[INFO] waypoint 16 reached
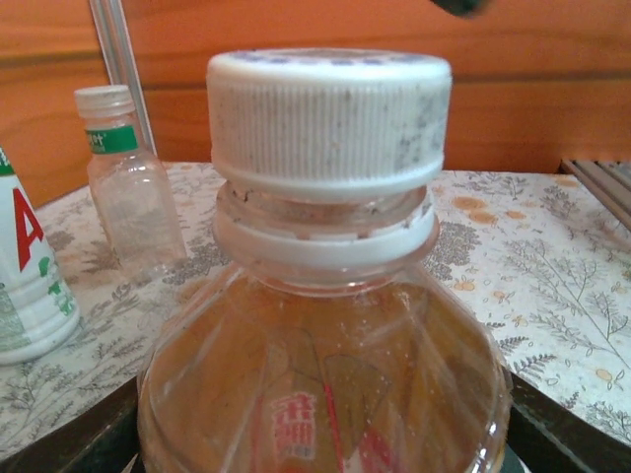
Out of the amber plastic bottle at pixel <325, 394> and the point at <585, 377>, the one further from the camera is the point at <585, 377>.
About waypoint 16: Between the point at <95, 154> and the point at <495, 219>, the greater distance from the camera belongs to the point at <495, 219>.
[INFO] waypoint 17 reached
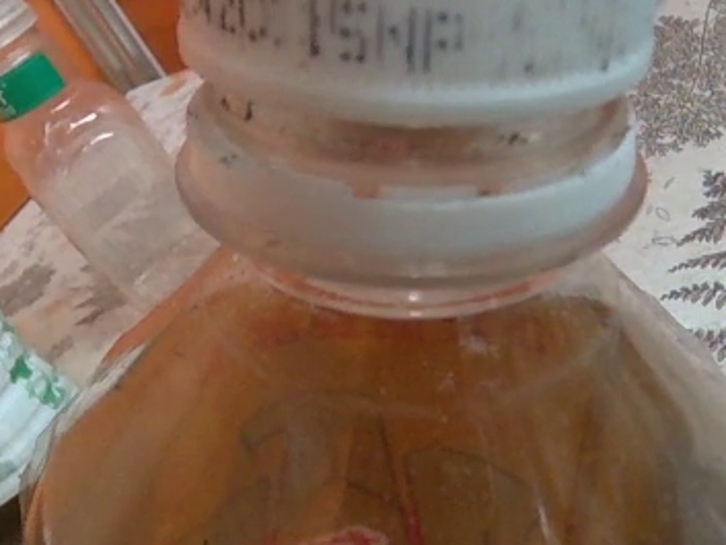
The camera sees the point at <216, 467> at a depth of 6.8 centimetres.
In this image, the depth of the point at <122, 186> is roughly 36.7 centimetres.
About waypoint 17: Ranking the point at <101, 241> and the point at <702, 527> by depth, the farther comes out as the point at <101, 241>.
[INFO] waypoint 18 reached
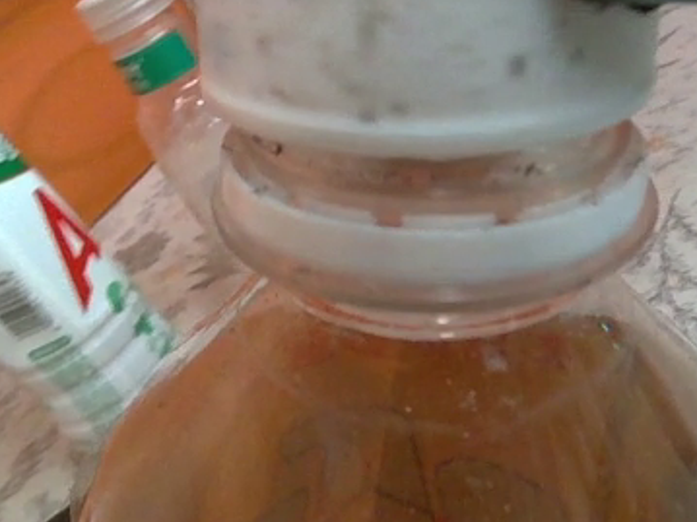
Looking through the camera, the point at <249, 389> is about 7.4 centimetres away.
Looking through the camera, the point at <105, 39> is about 34.8 centimetres away.
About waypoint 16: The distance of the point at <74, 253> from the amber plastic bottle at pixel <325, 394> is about 42.0 centimetres.
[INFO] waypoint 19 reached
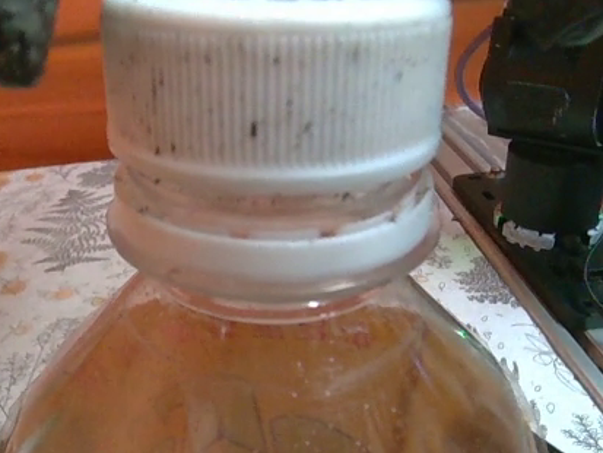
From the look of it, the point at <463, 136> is 60.0 centimetres from the camera.
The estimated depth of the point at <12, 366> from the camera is 32.4 centimetres.
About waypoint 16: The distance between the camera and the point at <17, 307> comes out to 24.4 centimetres.
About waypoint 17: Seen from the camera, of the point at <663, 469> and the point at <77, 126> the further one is the point at <77, 126>.
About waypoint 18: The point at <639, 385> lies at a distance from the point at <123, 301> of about 29.0 centimetres.
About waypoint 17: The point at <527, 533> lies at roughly 6.3 centimetres from the camera.
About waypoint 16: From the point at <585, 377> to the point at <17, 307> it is 35.7 centimetres.
